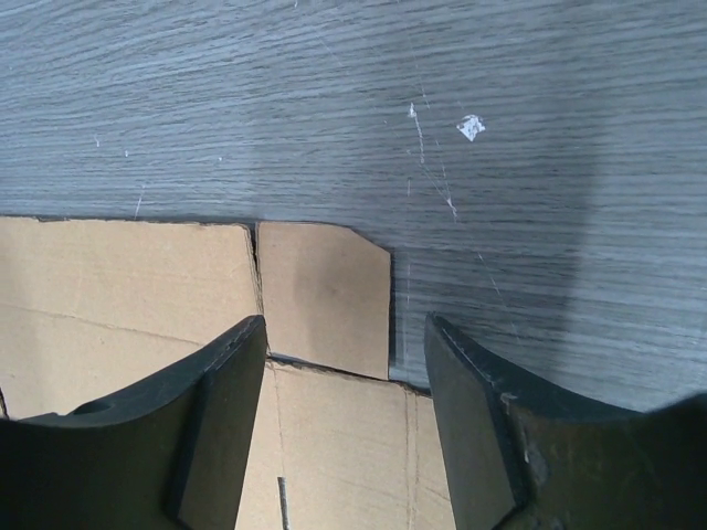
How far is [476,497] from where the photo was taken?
8.9cm

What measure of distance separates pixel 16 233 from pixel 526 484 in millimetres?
305

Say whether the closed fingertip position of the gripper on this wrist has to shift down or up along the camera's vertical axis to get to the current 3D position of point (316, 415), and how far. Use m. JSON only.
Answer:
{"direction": "down", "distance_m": 0.044}

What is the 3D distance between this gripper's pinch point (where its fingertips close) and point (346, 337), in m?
0.020

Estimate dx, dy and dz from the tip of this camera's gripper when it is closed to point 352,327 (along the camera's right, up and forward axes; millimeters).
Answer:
(4, -4, 16)

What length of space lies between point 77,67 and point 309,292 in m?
0.157

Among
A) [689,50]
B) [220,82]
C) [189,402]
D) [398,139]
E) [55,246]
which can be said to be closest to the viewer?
[189,402]

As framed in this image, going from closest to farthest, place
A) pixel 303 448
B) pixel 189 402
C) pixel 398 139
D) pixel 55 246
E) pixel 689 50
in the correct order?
pixel 189 402
pixel 689 50
pixel 398 139
pixel 303 448
pixel 55 246

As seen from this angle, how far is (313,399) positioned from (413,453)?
46 millimetres

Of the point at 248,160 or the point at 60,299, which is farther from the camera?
the point at 60,299

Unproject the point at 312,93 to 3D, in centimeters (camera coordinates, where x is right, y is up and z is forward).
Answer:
(-1.2, 6.2, 15.2)

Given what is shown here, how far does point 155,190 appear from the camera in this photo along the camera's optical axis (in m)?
0.198

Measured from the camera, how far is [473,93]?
0.128m

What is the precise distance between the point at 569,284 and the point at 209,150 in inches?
5.64

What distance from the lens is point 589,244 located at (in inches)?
4.85

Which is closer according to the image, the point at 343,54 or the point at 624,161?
the point at 624,161

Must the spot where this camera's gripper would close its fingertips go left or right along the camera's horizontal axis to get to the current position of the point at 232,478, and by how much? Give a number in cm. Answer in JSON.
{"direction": "left", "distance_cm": 2.6}

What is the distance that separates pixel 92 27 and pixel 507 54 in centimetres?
18.2

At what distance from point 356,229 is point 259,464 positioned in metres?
0.128

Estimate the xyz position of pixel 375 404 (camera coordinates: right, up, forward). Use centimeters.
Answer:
(1.1, -5.2, 16.9)

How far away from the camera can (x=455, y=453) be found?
0.352ft

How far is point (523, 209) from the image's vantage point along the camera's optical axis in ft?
0.424

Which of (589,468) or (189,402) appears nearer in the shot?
(589,468)

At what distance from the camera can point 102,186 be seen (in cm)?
21.4

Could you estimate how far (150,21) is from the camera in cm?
17.7

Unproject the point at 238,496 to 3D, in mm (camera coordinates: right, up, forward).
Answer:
(-29, -59, 112)

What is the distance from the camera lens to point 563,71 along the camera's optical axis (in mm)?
116
